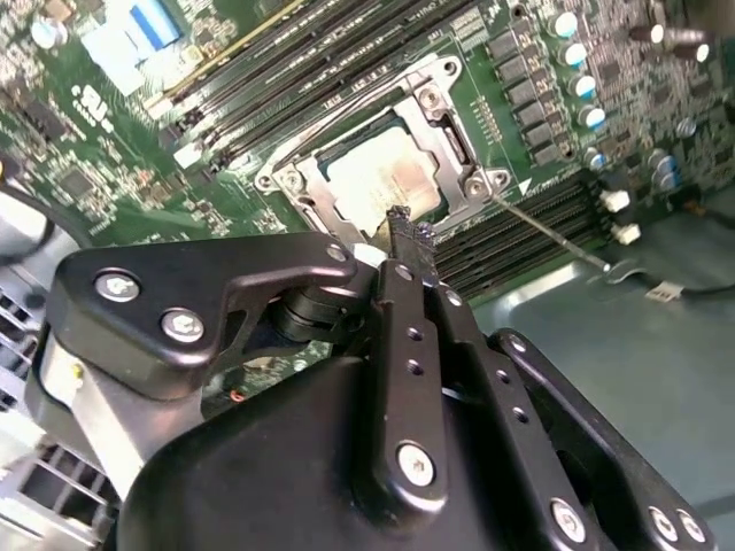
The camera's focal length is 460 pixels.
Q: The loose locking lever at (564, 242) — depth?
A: 22.6 cm
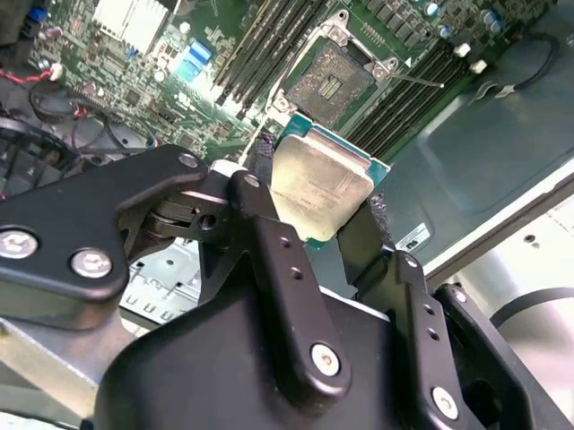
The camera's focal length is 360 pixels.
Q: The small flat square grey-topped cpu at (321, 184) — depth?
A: 14.3 cm
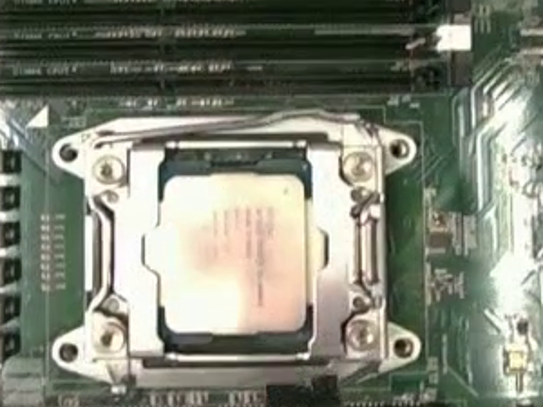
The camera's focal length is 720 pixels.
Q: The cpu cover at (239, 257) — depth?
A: 19.8 cm
